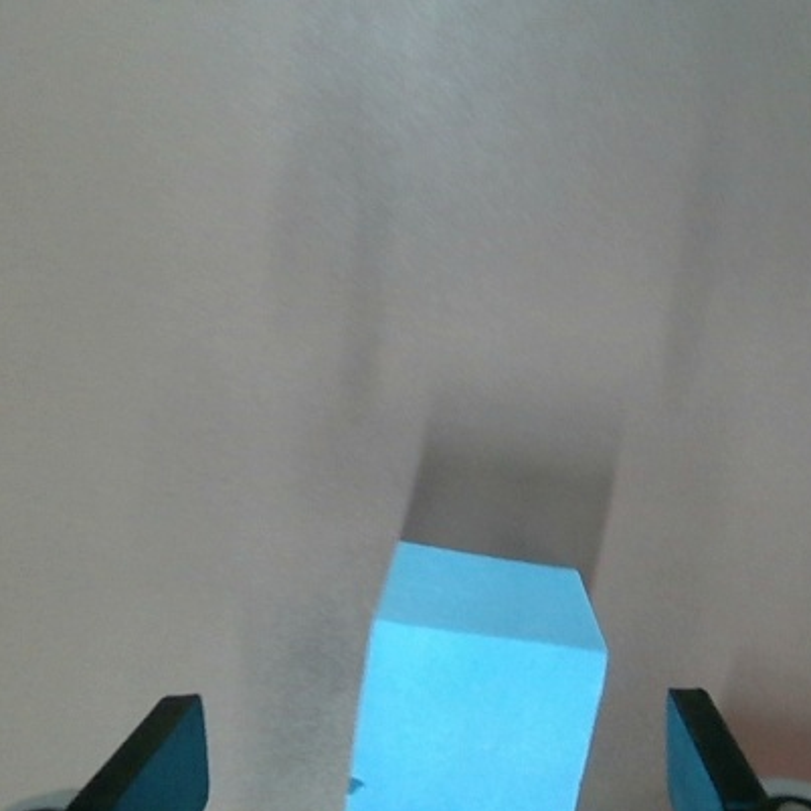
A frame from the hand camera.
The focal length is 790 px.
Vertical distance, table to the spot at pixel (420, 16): 0.0 inches.
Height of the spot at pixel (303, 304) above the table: 0.0 inches.
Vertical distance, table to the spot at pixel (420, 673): 2.2 inches.
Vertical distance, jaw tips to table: 3.5 inches.
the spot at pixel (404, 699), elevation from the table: 2.2 inches.
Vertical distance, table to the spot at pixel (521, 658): 2.2 inches.
